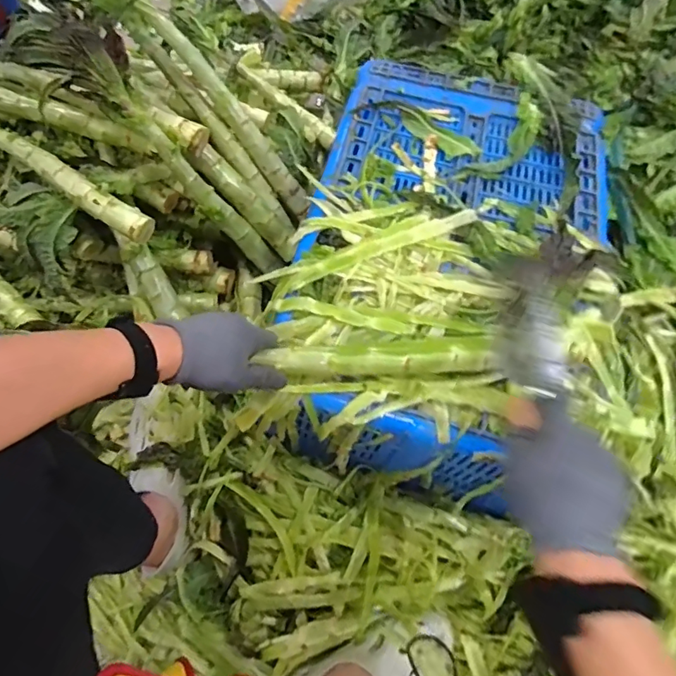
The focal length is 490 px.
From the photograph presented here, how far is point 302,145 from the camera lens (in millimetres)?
936

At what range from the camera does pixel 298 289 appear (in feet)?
1.952

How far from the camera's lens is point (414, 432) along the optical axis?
0.569 m

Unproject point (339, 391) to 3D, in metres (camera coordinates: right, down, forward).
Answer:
(0.000, 0.056, 0.554)

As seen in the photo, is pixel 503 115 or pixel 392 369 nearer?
pixel 392 369

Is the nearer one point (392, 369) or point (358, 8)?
point (392, 369)

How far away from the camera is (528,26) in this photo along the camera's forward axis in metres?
1.269

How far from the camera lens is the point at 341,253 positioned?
0.607 meters

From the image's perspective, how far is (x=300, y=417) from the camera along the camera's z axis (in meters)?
0.622

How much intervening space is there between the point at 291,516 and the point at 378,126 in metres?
0.571

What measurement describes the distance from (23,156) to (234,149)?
1.135ft

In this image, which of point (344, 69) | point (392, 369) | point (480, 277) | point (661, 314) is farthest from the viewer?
point (344, 69)

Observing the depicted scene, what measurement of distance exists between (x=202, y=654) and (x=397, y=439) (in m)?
0.429

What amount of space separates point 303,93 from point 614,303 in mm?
898

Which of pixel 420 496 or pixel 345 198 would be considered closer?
pixel 345 198

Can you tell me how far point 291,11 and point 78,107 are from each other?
811 millimetres

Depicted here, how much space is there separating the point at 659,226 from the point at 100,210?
92.8 centimetres

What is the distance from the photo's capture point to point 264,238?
0.875m

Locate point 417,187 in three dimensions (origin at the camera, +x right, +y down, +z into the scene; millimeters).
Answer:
(111, -214, 686)

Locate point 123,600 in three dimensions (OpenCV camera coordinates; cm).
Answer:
(-31.4, 37.5, 74.0)

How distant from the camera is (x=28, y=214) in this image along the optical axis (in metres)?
0.730

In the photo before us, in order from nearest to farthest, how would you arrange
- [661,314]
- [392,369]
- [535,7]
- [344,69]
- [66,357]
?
[66,357] < [392,369] < [661,314] < [344,69] < [535,7]

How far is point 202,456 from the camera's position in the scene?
74.2 cm
